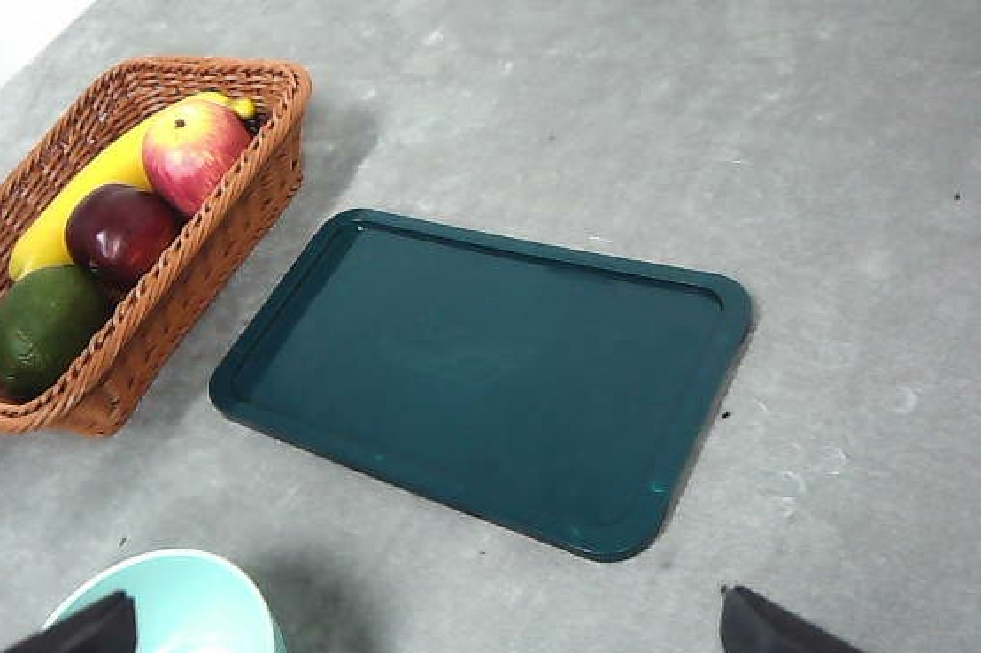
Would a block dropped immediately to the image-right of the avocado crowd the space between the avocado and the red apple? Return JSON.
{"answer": "yes"}
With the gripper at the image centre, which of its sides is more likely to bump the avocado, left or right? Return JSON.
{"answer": "left"}
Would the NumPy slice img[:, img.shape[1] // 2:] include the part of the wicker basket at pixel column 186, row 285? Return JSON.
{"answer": "no"}
